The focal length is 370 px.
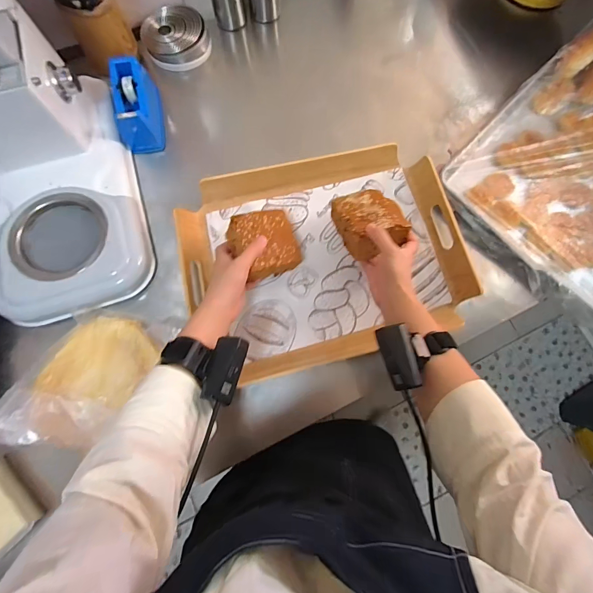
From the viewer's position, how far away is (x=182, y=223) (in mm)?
584

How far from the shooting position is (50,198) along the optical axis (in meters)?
0.588

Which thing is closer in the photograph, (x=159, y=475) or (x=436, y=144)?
(x=159, y=475)

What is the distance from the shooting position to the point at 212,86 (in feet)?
2.650

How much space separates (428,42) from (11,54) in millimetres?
921

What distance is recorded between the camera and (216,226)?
0.615 meters

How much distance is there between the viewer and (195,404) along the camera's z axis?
41.7 cm

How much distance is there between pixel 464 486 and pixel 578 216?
1.661ft

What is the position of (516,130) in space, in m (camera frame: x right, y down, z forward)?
(0.406, -0.308, 0.615)

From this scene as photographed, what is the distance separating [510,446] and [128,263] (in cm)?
53.9

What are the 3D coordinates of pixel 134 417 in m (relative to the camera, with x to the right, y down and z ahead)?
(-0.149, 0.109, 0.374)

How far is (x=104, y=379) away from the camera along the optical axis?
0.564 metres

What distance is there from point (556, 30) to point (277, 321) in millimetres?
949

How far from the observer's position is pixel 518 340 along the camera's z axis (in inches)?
51.46

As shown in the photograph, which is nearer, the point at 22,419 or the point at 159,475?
the point at 159,475

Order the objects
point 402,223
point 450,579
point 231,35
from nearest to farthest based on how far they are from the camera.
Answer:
point 450,579 < point 402,223 < point 231,35

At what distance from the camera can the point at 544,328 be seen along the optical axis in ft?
4.203

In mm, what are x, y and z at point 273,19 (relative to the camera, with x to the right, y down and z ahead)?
(-46, -588, 719)

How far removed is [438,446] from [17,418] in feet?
1.693

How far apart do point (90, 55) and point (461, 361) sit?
787 millimetres

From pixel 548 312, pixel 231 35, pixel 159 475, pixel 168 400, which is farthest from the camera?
pixel 548 312

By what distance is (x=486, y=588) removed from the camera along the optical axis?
0.236 meters
